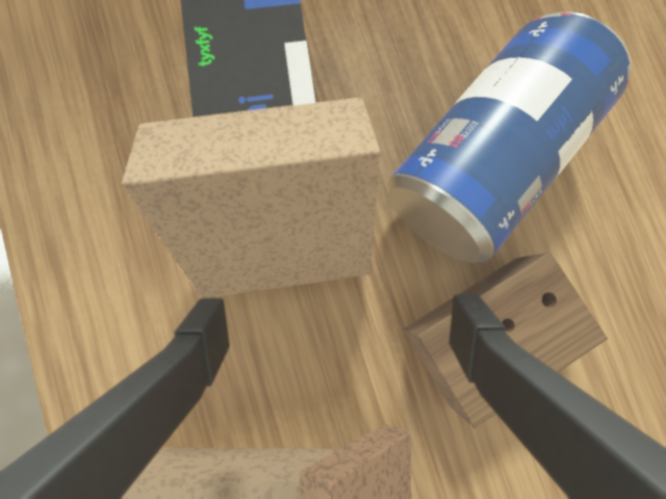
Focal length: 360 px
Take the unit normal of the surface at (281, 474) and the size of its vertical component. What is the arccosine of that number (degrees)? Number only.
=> 90
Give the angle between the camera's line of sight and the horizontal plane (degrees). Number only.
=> 83
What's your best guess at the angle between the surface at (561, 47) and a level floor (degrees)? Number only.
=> 19
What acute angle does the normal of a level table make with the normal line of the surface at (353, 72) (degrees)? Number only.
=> 0
